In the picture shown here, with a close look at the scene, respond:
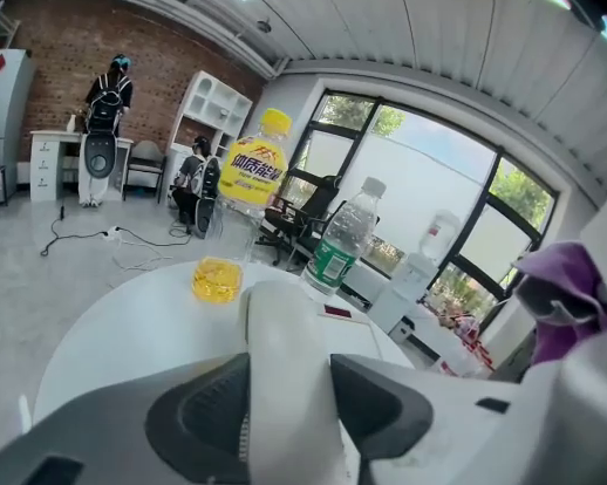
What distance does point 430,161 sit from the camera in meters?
1.99

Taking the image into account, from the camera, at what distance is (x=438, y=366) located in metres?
1.17

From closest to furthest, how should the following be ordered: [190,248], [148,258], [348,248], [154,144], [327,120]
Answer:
[348,248], [148,258], [190,248], [154,144], [327,120]

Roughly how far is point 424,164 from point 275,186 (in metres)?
2.64

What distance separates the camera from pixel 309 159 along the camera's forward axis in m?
2.90

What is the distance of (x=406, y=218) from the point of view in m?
2.16

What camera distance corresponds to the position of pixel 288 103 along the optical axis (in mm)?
2657

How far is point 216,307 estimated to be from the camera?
200mm

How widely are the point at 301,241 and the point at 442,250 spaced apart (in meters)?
1.41

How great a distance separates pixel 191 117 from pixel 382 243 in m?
3.33

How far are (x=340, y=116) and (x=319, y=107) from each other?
431 millimetres

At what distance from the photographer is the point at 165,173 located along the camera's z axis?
2.03m

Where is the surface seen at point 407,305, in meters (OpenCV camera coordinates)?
(1.052, 0.601, 1.569)

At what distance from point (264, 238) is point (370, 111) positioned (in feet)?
8.04

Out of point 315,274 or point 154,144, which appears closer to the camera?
point 315,274

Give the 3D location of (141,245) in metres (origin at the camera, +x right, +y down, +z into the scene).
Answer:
(-1.379, -0.016, 1.158)

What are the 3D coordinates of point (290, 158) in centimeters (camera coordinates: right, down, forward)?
(-21.5, -144.8, 292.1)

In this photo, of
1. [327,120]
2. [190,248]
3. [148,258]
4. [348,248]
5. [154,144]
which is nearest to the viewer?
[348,248]

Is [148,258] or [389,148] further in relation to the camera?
[389,148]

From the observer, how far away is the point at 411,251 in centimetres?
212.3

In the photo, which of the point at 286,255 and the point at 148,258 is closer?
the point at 148,258

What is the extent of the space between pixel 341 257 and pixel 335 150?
2.87m

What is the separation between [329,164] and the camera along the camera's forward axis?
2728mm
